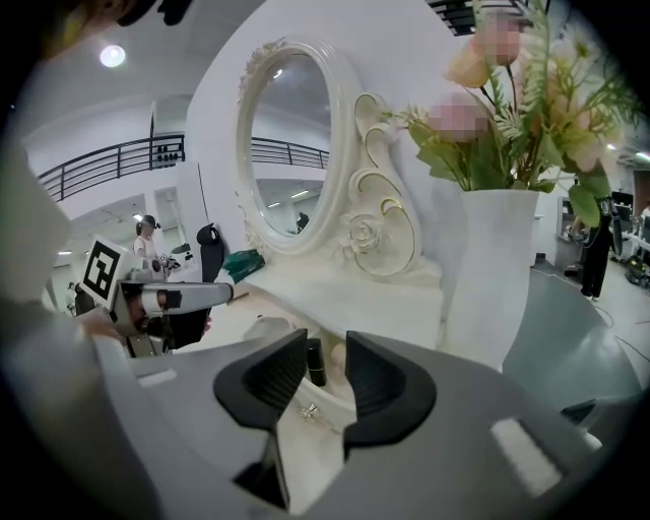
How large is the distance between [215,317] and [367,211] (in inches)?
21.34

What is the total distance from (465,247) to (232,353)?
0.918 ft

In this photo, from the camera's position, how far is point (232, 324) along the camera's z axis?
373mm

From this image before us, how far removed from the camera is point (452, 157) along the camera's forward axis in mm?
106

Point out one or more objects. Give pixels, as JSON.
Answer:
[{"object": "drawer knob", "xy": [303, 411]}]

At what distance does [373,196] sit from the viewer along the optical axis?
236mm

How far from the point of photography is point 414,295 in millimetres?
219

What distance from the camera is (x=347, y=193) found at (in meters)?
0.260

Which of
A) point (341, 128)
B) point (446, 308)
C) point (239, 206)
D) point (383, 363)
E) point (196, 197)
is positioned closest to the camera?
point (383, 363)

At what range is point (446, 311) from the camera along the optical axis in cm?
17.1

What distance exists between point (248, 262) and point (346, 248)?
363 millimetres

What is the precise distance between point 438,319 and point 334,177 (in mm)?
273

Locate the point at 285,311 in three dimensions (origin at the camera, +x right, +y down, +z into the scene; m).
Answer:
(-0.120, 0.159, 0.416)

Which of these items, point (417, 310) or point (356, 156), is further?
point (356, 156)

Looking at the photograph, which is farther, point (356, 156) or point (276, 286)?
point (276, 286)

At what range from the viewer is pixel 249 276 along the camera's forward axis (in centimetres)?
47.1

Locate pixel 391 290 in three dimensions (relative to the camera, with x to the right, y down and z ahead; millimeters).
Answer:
(109, 60, 245)

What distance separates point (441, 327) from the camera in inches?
6.14
